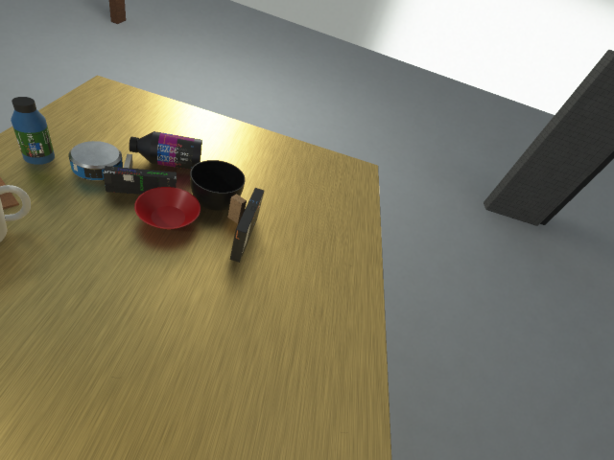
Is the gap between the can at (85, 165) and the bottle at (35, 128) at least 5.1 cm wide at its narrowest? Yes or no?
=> No
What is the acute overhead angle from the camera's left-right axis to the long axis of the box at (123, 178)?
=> 12 deg
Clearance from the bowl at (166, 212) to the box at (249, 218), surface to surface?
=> 7.7 cm
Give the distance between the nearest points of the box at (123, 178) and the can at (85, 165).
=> 1.1 cm
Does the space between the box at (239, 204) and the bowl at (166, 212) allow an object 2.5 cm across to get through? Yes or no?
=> Yes
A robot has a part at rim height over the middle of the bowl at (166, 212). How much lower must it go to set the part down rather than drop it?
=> 2.5 cm
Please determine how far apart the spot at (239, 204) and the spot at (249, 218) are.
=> 6.9 cm
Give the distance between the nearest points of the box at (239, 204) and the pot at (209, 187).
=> 0.8 cm
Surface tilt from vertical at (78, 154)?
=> 89 deg
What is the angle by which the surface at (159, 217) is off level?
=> 0 deg
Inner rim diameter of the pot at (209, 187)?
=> 9.9 cm
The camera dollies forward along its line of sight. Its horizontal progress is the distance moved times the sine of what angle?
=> 48 deg
